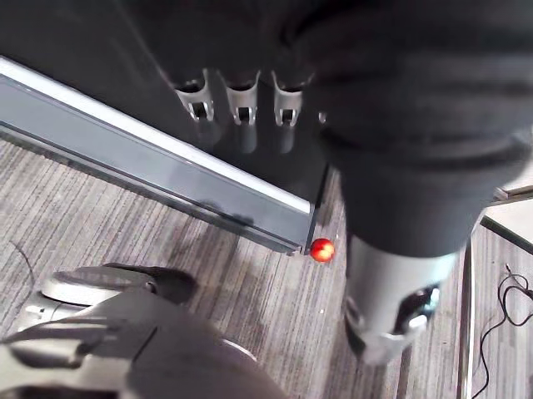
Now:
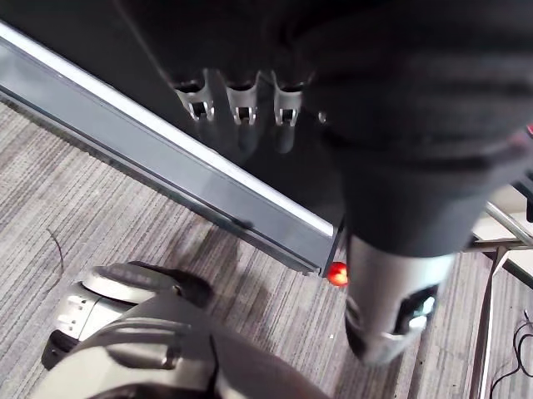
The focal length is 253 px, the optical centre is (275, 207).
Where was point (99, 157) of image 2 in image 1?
[56, 159]
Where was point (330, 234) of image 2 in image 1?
[307, 212]
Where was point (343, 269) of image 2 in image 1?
[326, 246]
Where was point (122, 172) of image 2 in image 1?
[83, 172]
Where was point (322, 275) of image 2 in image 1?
[304, 252]
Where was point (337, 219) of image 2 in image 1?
[313, 196]
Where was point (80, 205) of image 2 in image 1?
[43, 212]
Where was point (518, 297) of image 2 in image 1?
[499, 252]
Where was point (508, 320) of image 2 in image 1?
[491, 275]
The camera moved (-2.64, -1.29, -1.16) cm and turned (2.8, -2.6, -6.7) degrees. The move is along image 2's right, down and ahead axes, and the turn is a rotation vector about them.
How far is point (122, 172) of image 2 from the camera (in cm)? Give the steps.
Match in image 1: (83, 172)
Lens distortion: small
With the camera's turn undone = (83, 172) rotated by (-2.8, 2.6, 6.7) degrees = (106, 165)
Disparity in x = 106 - 122 = -16 px
Pixels from centre = 106 - 275 = -169 px
Depth = (focal length * move right - pixels from centre * move ahead) / disparity = (253 * (-2.64) - (-169) * (-1.16)) / (-16) = (-667.92 - 196.04) / (-16) = -863.96 / (-16) = 54.0 cm
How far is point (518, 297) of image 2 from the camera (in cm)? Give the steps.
Match in image 1: (499, 252)
Lens distortion: small
With the camera's turn undone = (499, 252) rotated by (-2.8, 2.6, 6.7) degrees = (515, 295)
Disparity in x = 515 - 518 = -3 px, too small to triangulate
Depth by eye ~ 88.9 cm
